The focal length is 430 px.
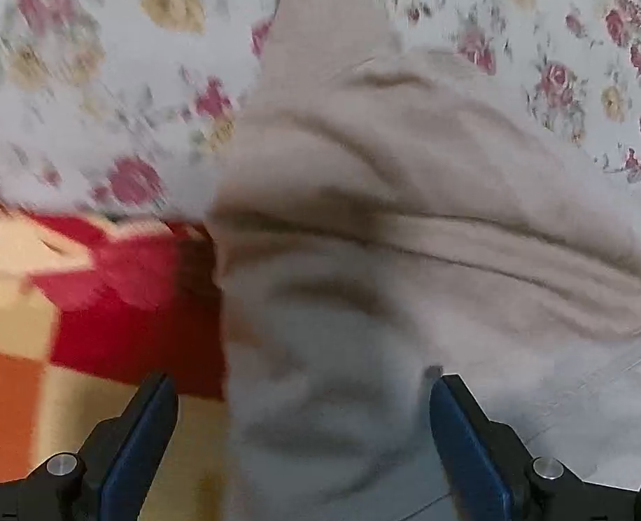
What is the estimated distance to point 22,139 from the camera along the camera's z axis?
0.498 feet

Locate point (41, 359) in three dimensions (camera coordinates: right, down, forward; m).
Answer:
(-0.113, 0.039, 0.145)

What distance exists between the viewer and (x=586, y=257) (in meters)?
0.133

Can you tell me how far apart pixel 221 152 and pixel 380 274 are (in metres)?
0.096

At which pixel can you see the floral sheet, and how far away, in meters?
[29, 29], 0.130 meters

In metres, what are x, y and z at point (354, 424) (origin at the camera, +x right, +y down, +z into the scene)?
(0.009, 0.041, 0.102)

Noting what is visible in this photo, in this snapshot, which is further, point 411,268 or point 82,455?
point 411,268

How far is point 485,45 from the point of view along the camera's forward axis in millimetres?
187

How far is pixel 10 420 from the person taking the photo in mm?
124

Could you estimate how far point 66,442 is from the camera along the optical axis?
0.127m

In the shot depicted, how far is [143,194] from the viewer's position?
0.183 meters

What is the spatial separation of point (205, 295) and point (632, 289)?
0.589 feet

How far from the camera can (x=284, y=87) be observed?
0.159 meters

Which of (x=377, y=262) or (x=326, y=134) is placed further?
(x=326, y=134)

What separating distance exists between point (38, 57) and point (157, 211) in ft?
0.300

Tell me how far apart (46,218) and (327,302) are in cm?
14.5

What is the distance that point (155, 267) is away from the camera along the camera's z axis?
0.188 metres
